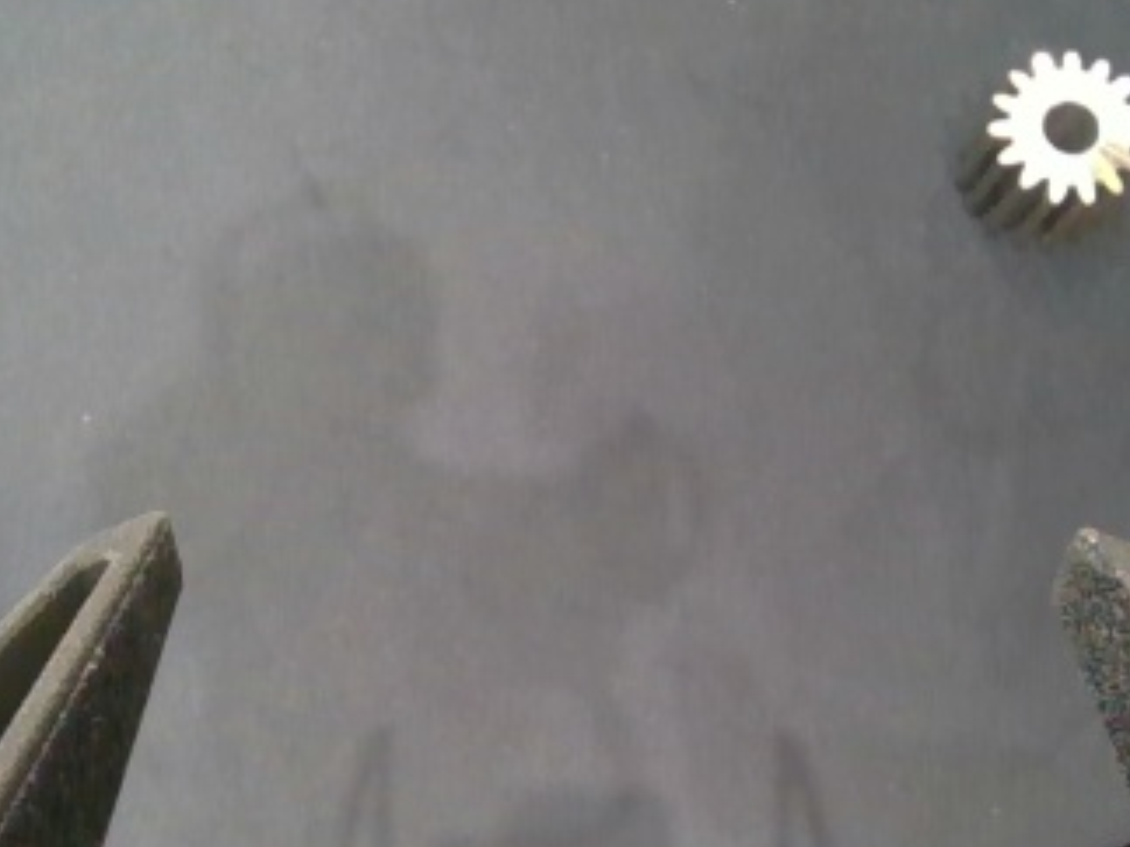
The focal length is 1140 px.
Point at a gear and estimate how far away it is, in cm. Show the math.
Pixel: (1065, 138)
Edge pixels: (999, 119), (1122, 178)
Size in the image = √((1122 − 999)² + (178 − 119)²) = 136 px
True size ≈ 3.5 cm
Depth = focal length × true size / size in the image = 1140 × 3.5 / 136 = 29.3 cm
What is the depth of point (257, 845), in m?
0.298
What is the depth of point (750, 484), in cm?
31.0
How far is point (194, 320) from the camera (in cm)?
31.7
